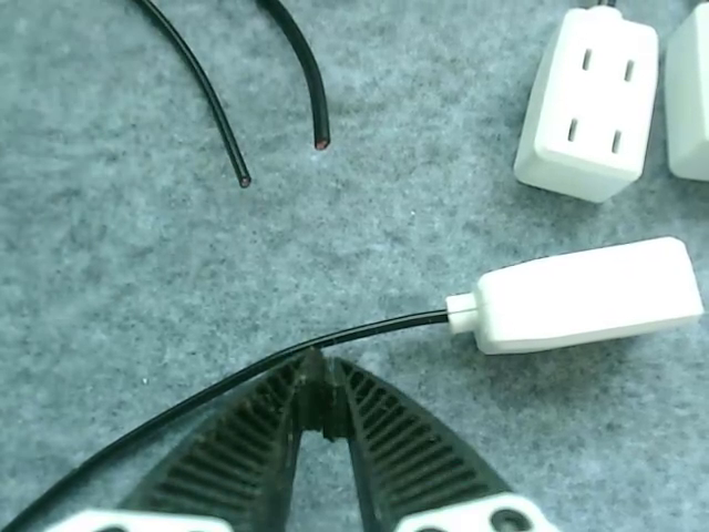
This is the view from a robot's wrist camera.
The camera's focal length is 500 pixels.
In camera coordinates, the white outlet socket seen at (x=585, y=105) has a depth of 13.4 centimetres.
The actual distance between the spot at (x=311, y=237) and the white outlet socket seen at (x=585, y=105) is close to 8.4 centimetres.
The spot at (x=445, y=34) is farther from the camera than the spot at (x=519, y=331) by 4.1 centimetres.
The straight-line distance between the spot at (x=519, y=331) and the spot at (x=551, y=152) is 5.0 centimetres.
